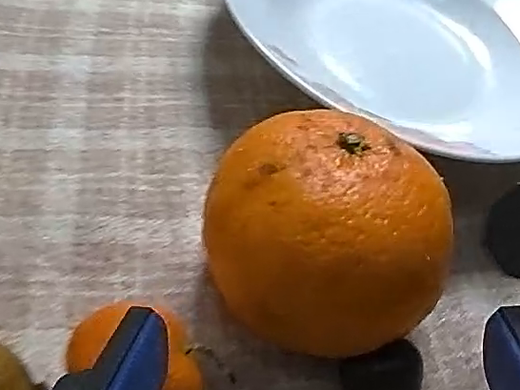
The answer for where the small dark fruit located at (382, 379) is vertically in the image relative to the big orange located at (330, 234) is down.
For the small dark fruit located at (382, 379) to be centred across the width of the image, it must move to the left.
